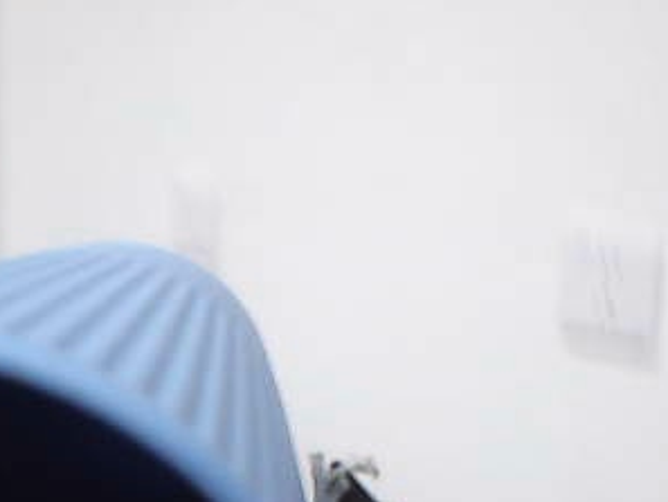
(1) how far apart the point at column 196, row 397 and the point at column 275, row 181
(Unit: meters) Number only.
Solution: 0.901
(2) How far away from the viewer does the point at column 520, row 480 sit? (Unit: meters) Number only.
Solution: 0.886
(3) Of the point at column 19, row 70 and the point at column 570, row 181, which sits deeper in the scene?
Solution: point at column 19, row 70
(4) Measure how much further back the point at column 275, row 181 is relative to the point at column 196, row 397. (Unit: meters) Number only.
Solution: 0.896
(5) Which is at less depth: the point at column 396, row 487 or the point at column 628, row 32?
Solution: point at column 628, row 32
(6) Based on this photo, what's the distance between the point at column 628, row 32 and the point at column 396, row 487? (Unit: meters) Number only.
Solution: 0.455
